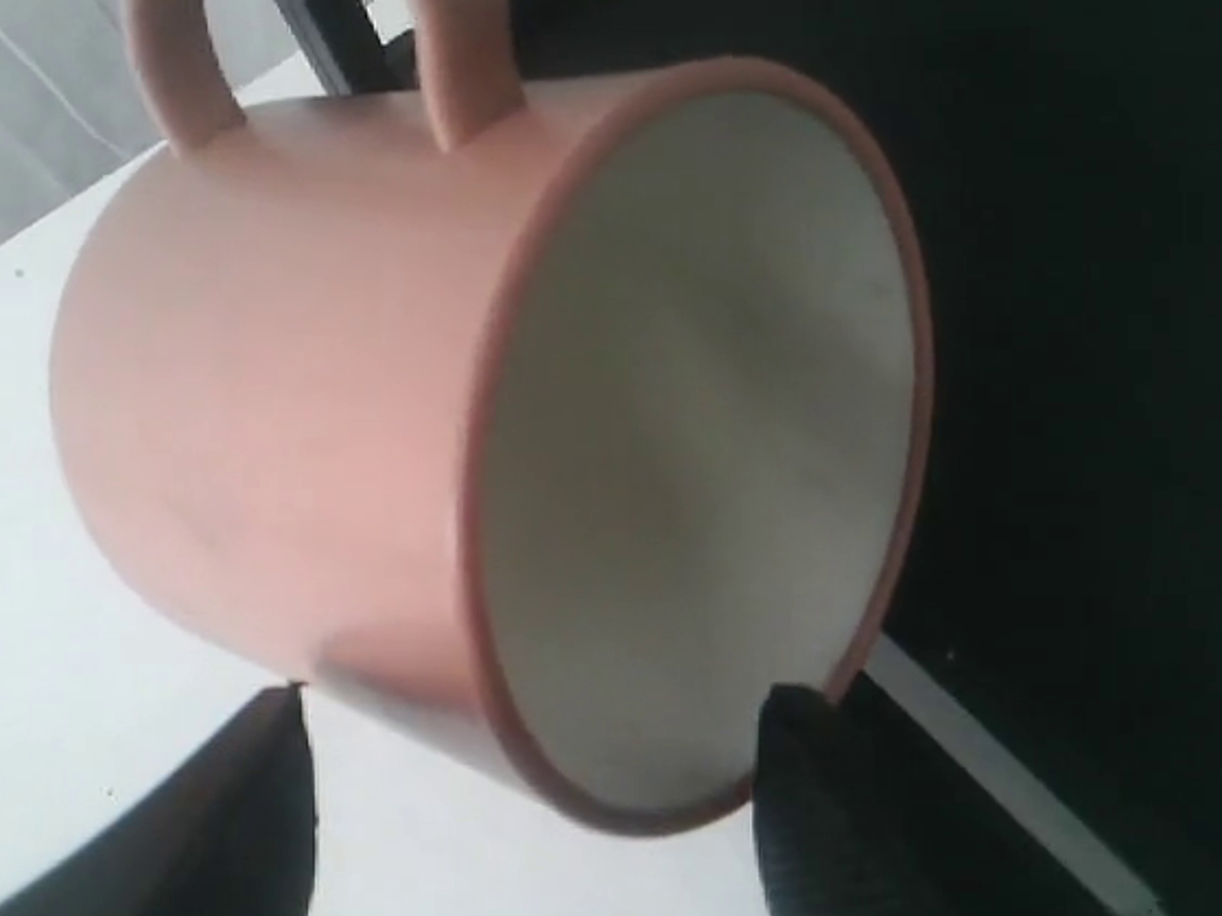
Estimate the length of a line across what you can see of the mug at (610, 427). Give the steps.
Real span ≈ 11.8 cm
Edges: (62, 308), (916, 494)
Span in the image = √((916 - 62)² + (494 - 308)²) = 874 px
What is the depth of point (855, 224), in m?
0.130
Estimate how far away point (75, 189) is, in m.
0.635
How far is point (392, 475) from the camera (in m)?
0.100
